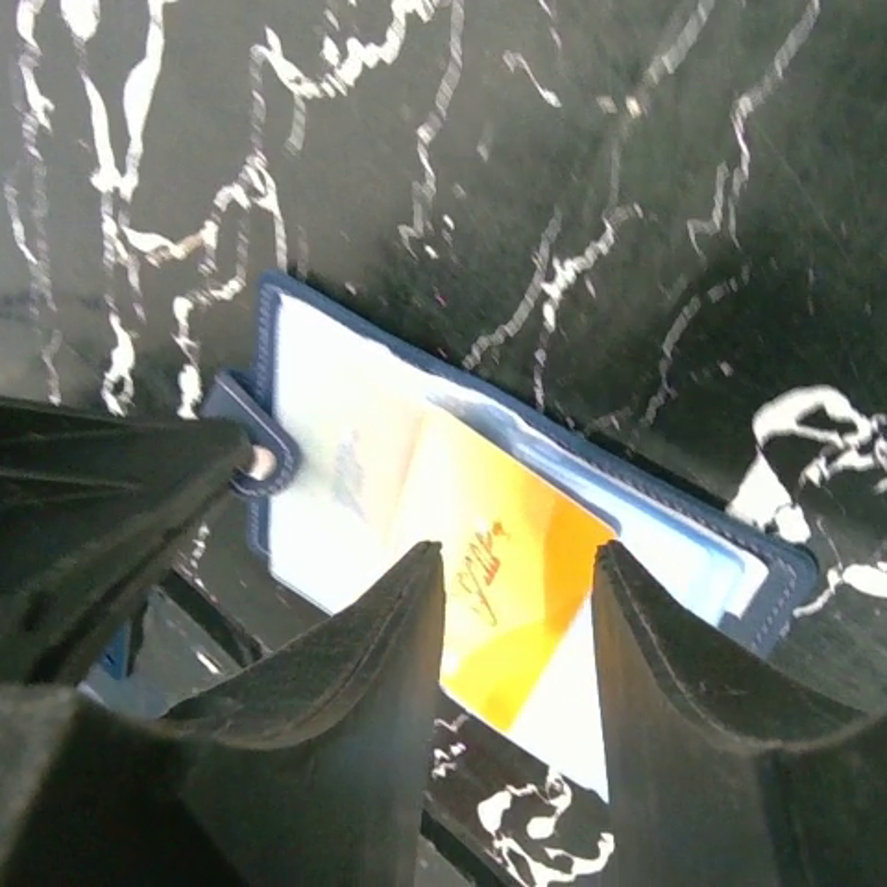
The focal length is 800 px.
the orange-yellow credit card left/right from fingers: 7 millimeters to the right.
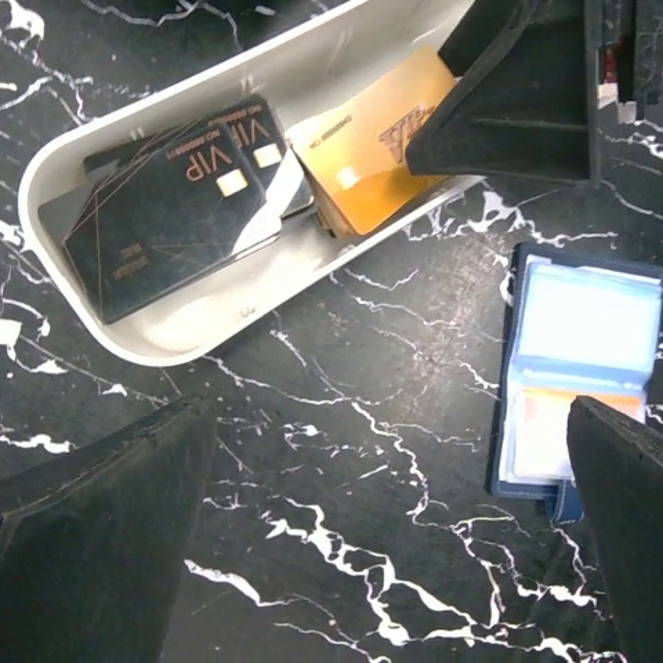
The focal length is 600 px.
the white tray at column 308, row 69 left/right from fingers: 43 millimeters to the left.
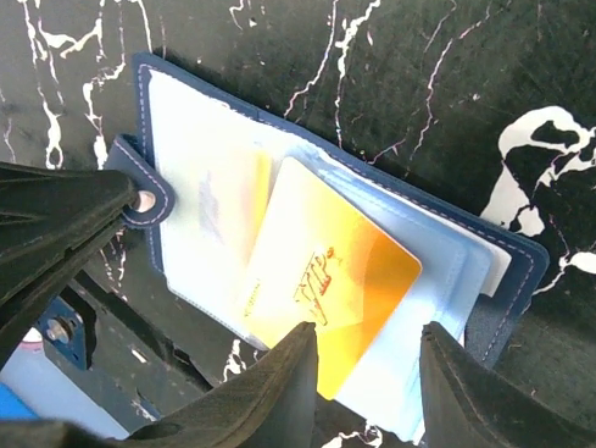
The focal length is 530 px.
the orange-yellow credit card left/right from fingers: 6 millimeters to the left.
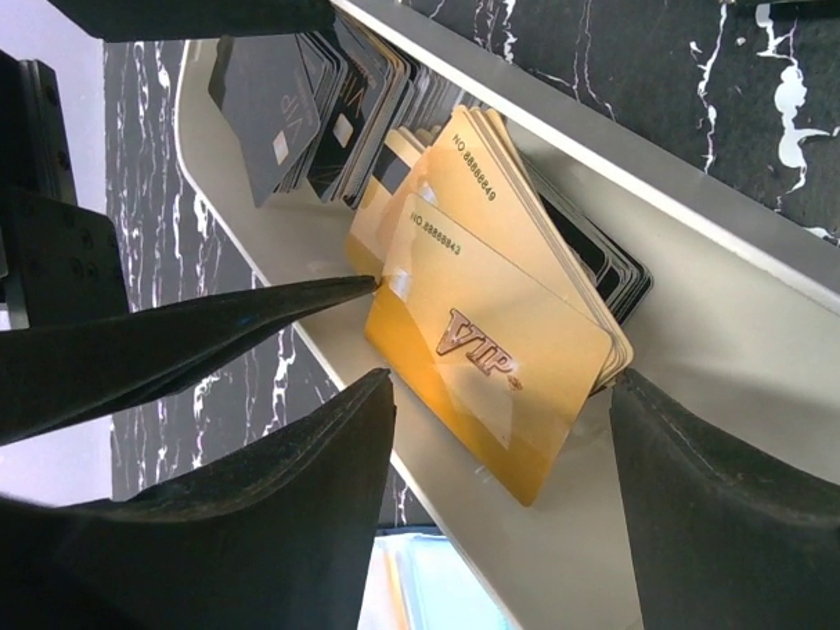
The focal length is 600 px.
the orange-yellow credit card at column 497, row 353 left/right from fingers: 5 millimeters to the right.
